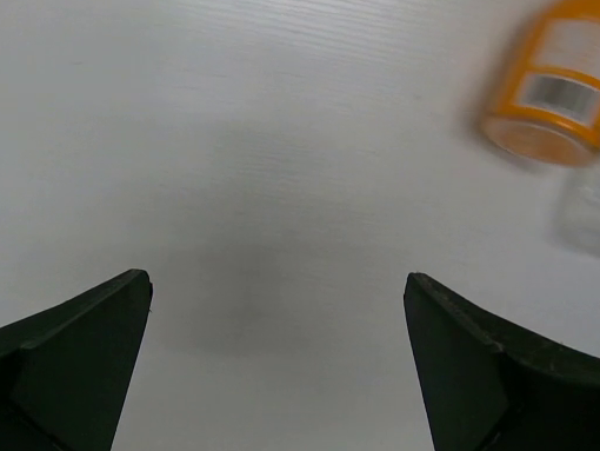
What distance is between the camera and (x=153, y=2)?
26.9 cm

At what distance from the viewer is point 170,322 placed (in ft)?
1.078

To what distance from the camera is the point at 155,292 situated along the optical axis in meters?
0.321

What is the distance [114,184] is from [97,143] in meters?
0.028

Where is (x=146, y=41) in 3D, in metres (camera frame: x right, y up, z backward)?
(-0.092, 0.110, -0.275)

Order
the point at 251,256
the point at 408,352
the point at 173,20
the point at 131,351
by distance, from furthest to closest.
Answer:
1. the point at 408,352
2. the point at 251,256
3. the point at 173,20
4. the point at 131,351

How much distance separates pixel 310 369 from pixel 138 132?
0.208 m

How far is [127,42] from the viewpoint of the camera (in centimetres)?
27.4

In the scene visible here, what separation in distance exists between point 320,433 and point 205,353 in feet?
0.376

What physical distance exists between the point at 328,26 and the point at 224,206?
0.130 metres

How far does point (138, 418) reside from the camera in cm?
35.0

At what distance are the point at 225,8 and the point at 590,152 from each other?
8.57 inches

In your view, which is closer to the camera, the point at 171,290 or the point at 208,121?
the point at 208,121

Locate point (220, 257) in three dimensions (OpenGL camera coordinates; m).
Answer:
(-0.055, -0.022, -0.317)

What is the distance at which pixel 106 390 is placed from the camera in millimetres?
116

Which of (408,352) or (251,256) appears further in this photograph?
(408,352)

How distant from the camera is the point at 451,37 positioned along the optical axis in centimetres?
28.6

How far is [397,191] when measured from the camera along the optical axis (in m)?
0.312

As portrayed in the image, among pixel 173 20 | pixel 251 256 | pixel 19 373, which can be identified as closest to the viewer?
pixel 19 373

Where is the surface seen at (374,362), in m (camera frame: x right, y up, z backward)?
(0.056, -0.103, -0.349)

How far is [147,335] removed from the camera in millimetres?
331

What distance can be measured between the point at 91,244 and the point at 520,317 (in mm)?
313

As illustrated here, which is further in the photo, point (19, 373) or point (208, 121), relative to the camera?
point (208, 121)
